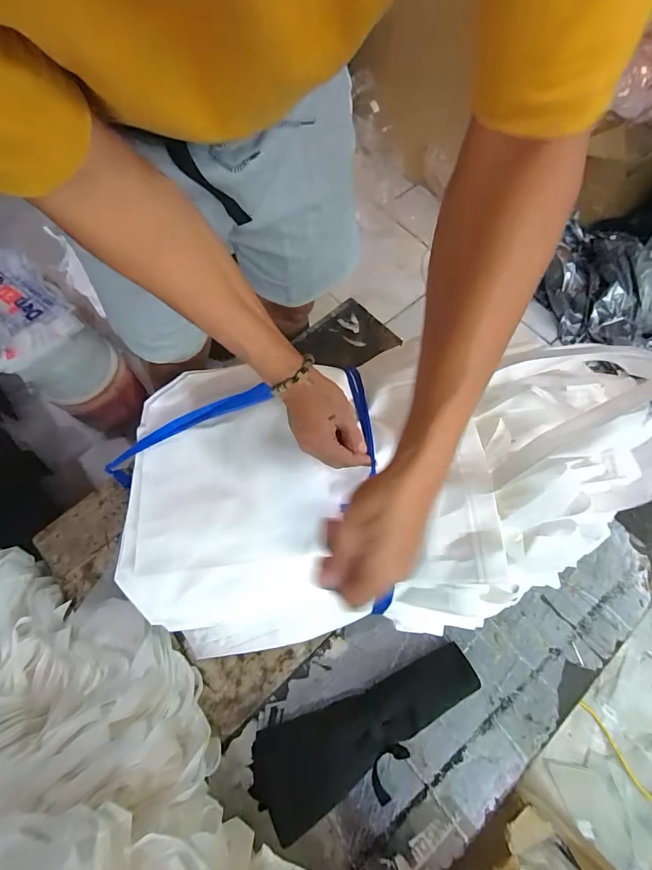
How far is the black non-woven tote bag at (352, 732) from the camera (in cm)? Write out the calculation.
Opposite edges: (249, 792), (481, 684)
True span: about 34.7 cm
Span in the image = sqrt((481 - 249)^2 + (792 - 684)^2) = 256 px
Focal length: about 380 px
Depth = focal length * true span / span in the image = 380 * 34.7 / 256 = 51.5 cm
